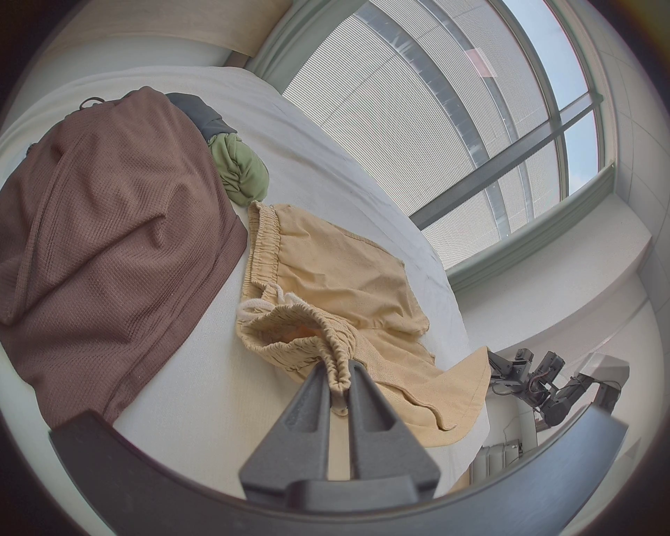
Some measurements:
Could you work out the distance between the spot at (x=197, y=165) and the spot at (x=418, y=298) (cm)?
About 60.9 cm apart.

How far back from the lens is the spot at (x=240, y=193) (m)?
0.226 m.

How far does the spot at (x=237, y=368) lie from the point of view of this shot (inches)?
Around 5.5 in.

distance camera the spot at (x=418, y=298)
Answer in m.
It's 0.538 m away.

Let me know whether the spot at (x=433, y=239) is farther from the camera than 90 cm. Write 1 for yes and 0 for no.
1

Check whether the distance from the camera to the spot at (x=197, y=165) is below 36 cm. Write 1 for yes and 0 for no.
1

